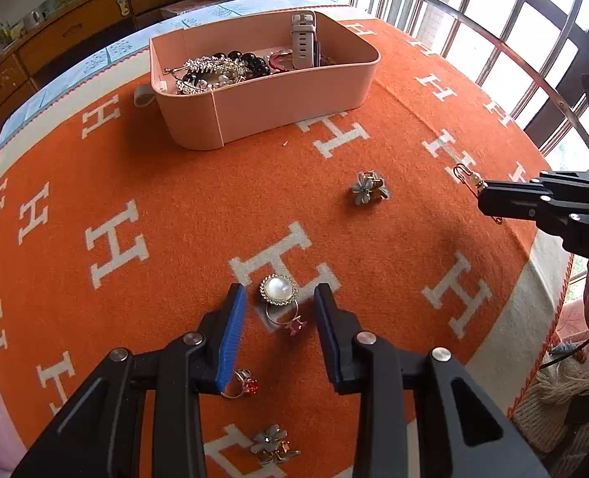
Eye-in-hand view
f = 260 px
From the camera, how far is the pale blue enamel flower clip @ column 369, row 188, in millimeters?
148
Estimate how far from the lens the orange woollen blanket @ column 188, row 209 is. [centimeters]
14.6
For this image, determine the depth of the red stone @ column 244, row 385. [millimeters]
112
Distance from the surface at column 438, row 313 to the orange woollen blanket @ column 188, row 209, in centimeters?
16.7
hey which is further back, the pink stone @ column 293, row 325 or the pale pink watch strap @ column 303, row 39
pale pink watch strap
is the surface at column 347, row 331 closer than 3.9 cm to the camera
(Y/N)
N
